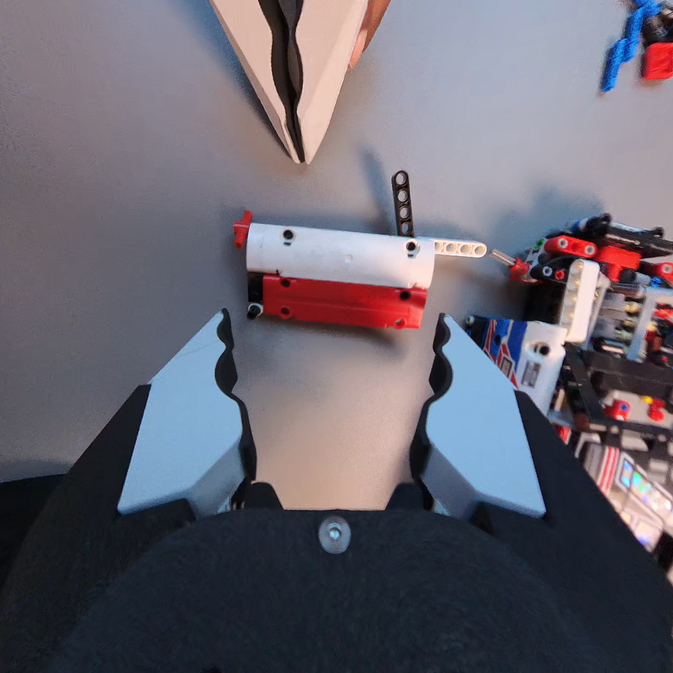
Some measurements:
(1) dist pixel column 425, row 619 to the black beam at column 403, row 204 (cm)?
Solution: 15.5
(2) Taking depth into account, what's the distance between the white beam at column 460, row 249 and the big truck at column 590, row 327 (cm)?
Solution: 7.5
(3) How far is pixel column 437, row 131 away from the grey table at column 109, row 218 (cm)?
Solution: 18.8
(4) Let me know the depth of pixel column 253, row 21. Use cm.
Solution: 10.7
